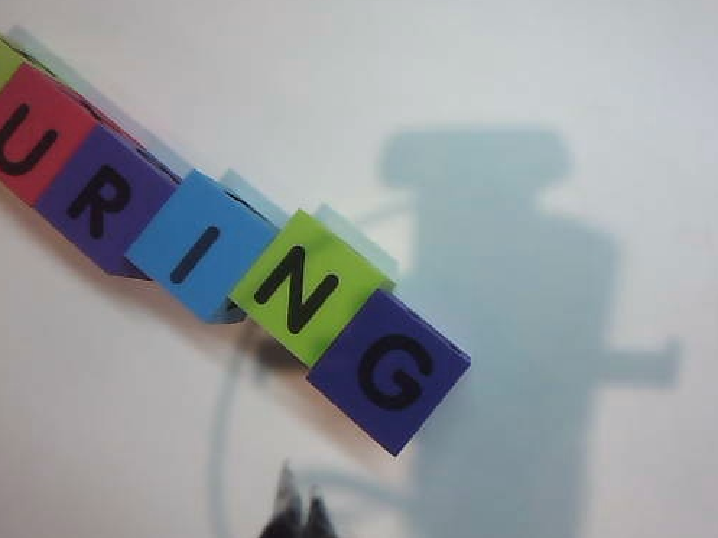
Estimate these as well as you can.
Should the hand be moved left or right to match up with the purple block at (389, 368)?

right

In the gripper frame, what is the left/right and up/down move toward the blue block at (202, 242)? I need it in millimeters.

66mm to the left, 66mm down

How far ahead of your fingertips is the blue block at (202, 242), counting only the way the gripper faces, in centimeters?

approximately 18.7cm

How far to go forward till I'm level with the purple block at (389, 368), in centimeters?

approximately 14.6cm

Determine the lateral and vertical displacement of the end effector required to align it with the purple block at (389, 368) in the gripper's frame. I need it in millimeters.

16mm to the right, 101mm down

